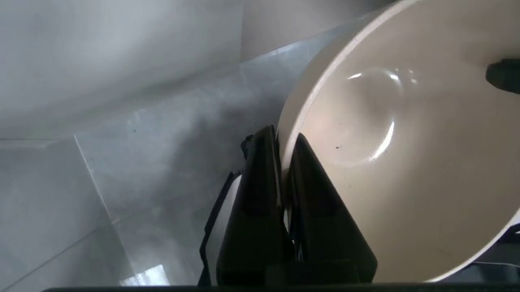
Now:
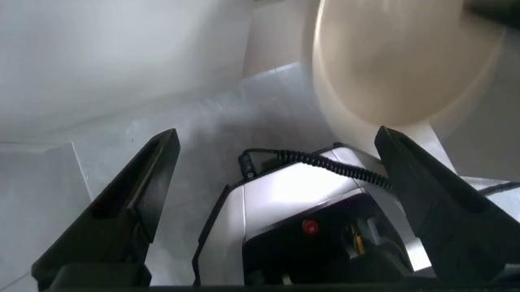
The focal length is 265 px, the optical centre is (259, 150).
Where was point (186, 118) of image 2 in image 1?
[187, 106]
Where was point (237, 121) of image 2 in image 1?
[239, 107]
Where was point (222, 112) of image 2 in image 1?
[223, 98]
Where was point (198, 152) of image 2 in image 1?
[201, 141]
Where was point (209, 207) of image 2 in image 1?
[215, 195]
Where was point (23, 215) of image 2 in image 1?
[30, 210]
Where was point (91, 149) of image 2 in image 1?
[94, 142]
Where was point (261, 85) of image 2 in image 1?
[262, 69]
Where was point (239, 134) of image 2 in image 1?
[242, 120]
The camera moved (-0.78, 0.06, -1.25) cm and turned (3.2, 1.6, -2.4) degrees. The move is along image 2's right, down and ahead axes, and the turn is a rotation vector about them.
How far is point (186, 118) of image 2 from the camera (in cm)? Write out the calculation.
In image 1: (187, 106)
Lens distortion: small
With the camera's turn undone = (187, 106) rotated by (-3.2, -1.6, 2.4) degrees = (181, 118)
Disparity in x = 181 - 186 = -5 px, too small to triangulate
Estimated depth ≈ 67.7 cm
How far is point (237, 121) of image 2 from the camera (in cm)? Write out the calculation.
In image 1: (239, 107)
Lens distortion: small
With the camera's turn undone = (239, 107) rotated by (-3.2, -1.6, 2.4) degrees = (233, 121)
Disparity in x = 233 - 237 = -4 px, too small to triangulate
Estimated depth ≈ 69.9 cm
